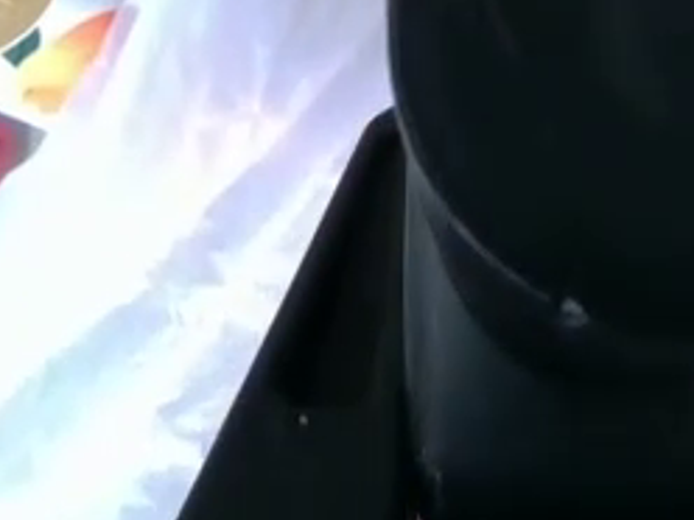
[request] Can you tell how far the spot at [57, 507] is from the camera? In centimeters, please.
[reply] 27.3 centimeters
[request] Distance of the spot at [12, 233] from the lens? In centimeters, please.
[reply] 23.9 centimeters
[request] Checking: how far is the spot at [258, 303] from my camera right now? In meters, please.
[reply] 0.279 meters
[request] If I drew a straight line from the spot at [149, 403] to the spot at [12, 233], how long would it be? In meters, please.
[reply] 0.066 meters
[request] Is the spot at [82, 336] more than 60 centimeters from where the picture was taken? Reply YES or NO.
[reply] NO
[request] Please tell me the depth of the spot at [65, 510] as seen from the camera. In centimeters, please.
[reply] 27.4 centimeters
